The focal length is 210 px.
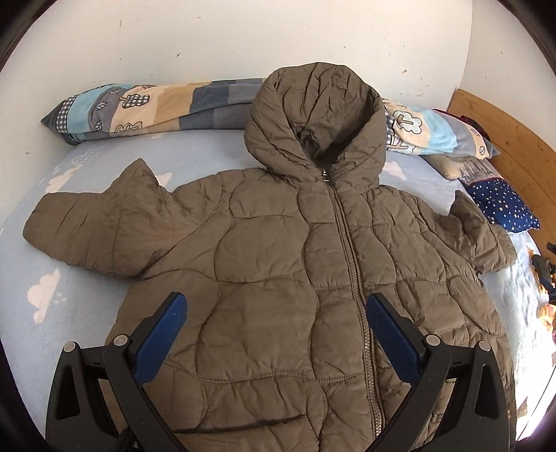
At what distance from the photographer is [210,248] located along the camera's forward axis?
0.219m

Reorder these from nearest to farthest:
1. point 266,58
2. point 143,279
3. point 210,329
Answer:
point 210,329 < point 143,279 < point 266,58

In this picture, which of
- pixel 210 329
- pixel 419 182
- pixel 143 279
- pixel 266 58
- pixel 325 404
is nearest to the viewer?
pixel 325 404

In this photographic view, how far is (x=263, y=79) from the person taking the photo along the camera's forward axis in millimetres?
748

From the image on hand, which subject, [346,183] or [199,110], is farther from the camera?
[199,110]

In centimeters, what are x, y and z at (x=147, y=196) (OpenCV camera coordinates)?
(-15.6, -4.3, 22.2)

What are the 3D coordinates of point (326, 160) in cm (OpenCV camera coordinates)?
(9.6, -13.8, 38.9)

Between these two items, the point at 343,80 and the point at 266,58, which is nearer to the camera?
the point at 343,80

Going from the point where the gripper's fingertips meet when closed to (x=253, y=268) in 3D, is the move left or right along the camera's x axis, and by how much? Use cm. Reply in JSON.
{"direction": "left", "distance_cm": 2.3}

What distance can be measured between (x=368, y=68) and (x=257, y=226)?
3.416ft

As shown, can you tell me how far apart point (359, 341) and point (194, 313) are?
0.149 metres

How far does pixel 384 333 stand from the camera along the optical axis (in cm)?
8.0

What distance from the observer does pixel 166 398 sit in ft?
0.357

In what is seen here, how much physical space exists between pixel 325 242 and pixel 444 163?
2.212 feet

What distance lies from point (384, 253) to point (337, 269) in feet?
0.242

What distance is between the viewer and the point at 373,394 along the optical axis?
5.04 inches

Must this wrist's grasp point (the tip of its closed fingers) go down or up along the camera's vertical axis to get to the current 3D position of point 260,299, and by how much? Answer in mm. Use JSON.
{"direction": "down", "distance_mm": 25}

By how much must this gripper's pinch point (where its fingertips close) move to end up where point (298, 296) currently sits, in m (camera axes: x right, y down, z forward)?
(0.020, 0.025, 0.061)

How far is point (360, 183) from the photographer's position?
0.343 metres

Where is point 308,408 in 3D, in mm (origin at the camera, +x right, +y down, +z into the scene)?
(24, 134, 120)

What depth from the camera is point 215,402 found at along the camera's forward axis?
0.381 feet

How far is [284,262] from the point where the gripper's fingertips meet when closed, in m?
0.088

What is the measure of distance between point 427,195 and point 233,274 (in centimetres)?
51.1

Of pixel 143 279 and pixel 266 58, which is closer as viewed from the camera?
pixel 143 279

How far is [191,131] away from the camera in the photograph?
53.9 cm

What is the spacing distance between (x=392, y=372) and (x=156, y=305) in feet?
0.735

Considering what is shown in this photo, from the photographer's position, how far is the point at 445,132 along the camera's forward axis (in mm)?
489
